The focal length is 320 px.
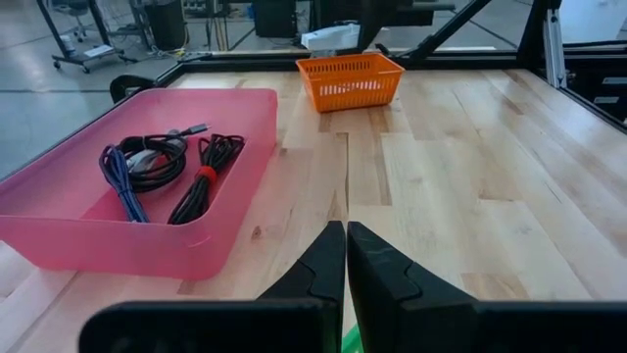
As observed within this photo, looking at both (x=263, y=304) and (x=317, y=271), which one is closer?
(x=263, y=304)

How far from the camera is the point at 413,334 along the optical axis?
0.169 feet

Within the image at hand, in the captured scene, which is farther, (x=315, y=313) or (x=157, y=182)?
(x=157, y=182)

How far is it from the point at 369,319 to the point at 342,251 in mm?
17

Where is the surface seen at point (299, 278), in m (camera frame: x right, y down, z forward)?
(-0.004, 0.021, 0.066)

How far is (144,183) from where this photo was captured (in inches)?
9.94

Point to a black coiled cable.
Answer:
(156, 161)

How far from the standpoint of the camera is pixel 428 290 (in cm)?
6.1

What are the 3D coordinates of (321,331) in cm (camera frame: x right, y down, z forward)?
(0.1, 1.7, 3.5)

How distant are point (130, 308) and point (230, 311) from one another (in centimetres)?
1.1

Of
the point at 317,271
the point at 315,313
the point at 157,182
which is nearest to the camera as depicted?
the point at 315,313

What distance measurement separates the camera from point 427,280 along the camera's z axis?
2.59 inches

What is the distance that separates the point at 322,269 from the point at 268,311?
0.119 feet

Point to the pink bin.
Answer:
(220, 235)

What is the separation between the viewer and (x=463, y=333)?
1.49 inches

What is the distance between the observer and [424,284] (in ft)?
0.21

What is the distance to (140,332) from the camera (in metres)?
0.04

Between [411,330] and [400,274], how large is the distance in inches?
0.67

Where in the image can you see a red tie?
[207,173]

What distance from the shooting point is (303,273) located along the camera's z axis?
69mm

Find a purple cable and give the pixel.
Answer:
[120, 186]
